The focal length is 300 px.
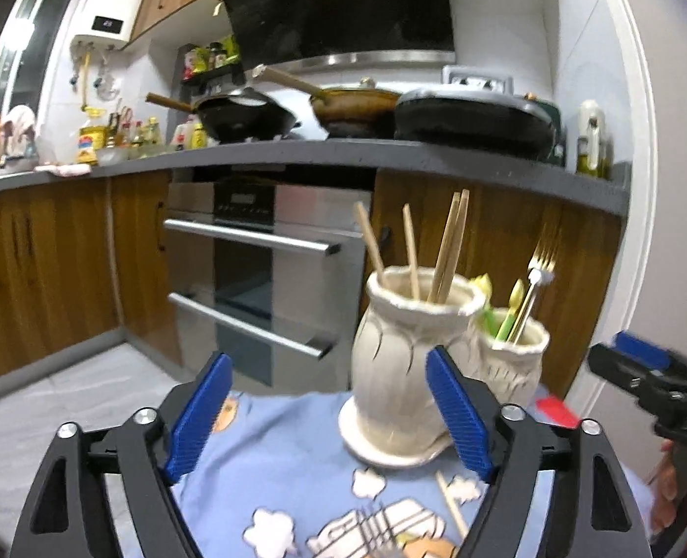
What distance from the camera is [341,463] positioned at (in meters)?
0.219

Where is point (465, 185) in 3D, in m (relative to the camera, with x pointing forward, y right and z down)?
(0.432, 0.191, -0.145)

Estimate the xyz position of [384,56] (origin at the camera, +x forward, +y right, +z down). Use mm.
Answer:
(848, 154, -773)

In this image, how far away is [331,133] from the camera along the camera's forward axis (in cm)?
74.5

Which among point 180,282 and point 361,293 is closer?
point 361,293

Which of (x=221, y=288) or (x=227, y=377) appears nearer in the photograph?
(x=227, y=377)

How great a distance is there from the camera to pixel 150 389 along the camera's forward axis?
0.878 m

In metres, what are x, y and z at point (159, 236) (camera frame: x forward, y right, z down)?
(0.778, -0.544, -0.126)

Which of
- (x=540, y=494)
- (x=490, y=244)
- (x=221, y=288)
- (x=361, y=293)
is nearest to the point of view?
(x=540, y=494)

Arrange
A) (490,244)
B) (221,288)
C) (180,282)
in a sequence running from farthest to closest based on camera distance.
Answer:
(180,282)
(221,288)
(490,244)

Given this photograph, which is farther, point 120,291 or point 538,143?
point 120,291

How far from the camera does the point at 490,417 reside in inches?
2.78

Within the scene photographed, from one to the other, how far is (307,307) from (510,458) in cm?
56.8

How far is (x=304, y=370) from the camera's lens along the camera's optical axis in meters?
0.656

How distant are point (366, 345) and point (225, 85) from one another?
1.474 meters

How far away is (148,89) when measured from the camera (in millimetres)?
1109

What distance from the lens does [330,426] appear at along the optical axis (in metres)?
0.258

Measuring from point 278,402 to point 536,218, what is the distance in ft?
1.430

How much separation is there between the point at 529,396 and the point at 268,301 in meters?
0.552

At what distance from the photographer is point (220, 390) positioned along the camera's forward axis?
92 mm

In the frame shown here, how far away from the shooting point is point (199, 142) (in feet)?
4.024

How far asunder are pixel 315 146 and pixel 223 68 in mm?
1049

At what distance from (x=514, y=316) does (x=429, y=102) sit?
31.7 centimetres
